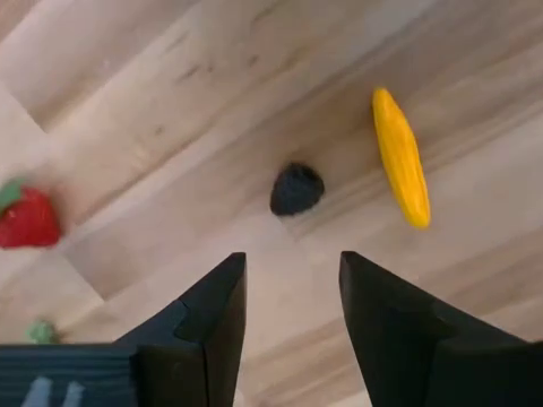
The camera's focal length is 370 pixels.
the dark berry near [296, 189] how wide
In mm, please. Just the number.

21

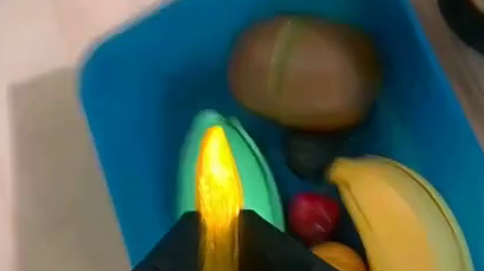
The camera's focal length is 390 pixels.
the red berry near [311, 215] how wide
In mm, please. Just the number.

22

